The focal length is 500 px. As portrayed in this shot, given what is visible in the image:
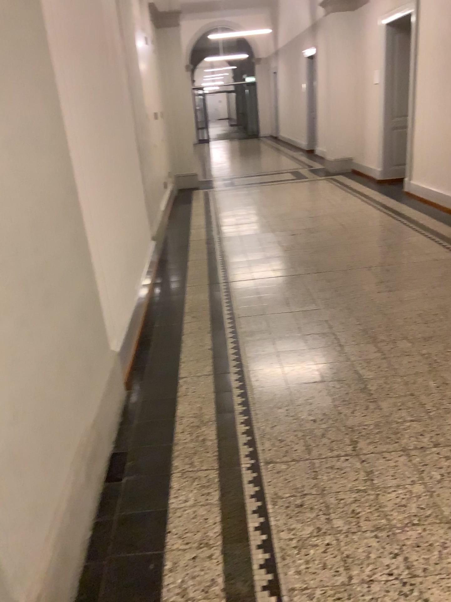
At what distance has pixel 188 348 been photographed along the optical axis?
323 centimetres

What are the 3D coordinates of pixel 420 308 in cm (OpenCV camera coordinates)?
(136, 9, 347)

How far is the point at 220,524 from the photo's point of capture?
6.06 ft

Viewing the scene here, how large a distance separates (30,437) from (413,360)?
83.9 inches

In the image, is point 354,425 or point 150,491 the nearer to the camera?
point 150,491

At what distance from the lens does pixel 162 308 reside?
12.9ft

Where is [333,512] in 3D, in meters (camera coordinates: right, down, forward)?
(0.40, 0.81, 1.85)

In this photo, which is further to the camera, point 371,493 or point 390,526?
point 371,493

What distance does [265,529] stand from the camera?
5.93 feet

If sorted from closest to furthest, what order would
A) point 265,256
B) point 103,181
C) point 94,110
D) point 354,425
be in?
1. point 354,425
2. point 94,110
3. point 103,181
4. point 265,256

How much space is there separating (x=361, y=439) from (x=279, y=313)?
4.93 feet

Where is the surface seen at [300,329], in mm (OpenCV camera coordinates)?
(509, 232, 3344)

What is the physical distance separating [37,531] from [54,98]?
1.54 m

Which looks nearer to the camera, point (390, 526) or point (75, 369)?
point (390, 526)

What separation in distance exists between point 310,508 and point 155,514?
59 centimetres

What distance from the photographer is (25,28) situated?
5.76ft

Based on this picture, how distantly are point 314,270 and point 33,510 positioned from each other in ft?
11.0

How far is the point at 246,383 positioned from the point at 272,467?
70 centimetres

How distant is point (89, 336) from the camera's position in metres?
2.23

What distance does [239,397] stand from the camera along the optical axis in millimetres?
2637

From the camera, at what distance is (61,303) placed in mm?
1861

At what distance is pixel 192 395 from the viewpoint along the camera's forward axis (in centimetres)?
269

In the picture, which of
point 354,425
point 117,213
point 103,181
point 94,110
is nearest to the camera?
point 354,425
